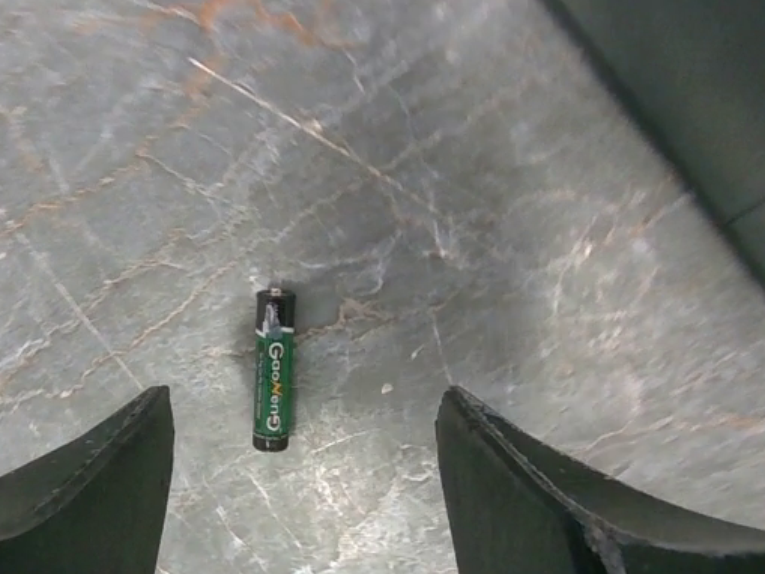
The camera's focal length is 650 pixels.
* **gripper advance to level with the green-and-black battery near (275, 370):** 1.7 cm
